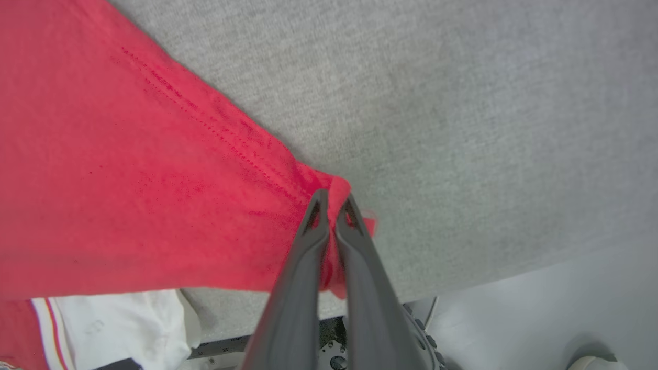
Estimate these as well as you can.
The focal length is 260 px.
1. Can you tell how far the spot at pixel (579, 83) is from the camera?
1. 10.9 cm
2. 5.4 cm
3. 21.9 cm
1
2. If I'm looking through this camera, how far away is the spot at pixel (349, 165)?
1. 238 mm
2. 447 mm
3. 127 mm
3
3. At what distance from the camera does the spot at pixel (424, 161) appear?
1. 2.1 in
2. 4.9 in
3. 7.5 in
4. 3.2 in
2
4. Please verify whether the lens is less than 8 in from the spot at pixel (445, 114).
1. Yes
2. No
1
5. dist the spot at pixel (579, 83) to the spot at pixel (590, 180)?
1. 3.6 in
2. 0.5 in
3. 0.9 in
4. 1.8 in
4
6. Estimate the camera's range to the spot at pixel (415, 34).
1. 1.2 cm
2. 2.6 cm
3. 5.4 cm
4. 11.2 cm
4
